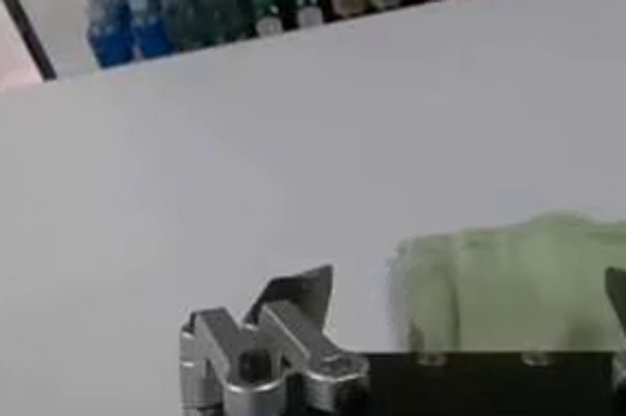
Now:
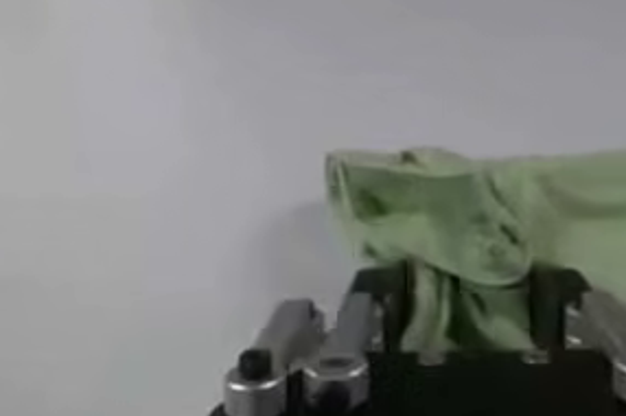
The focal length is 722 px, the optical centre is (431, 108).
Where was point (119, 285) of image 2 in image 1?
out of view
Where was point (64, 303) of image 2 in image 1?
out of view
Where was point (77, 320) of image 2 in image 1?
out of view
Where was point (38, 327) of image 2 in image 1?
out of view
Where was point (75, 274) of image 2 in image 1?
out of view
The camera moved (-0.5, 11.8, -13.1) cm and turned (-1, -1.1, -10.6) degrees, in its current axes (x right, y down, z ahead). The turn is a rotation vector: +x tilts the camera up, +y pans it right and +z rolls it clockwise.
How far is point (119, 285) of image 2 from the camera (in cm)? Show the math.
Same point in image 1: out of view, so can't triangulate
Depth ≈ 23.8 cm
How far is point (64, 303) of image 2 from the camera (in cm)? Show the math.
Same point in image 1: out of view, so can't triangulate
Depth ≈ 23.1 cm
